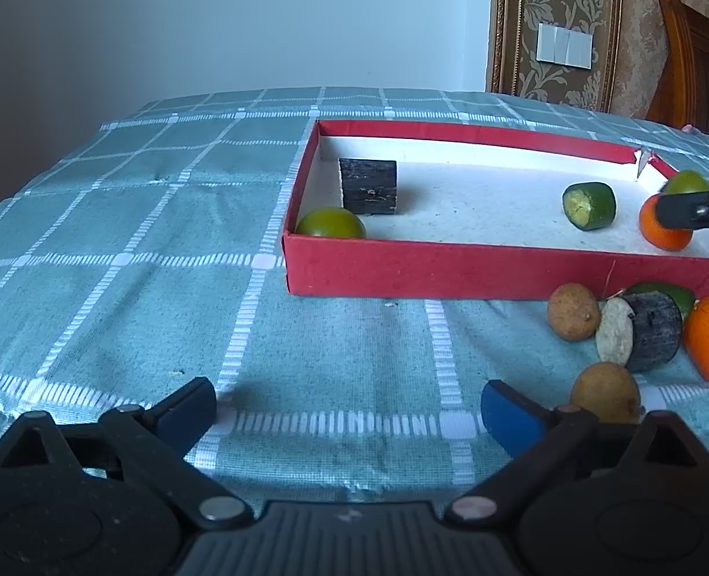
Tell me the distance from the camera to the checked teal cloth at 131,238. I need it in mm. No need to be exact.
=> 254
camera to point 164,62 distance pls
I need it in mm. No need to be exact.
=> 694
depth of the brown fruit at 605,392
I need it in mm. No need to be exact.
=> 134
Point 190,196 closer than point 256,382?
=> No
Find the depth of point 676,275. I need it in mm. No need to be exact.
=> 191
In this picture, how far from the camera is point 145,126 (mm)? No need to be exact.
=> 472
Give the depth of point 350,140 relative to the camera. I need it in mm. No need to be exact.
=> 338
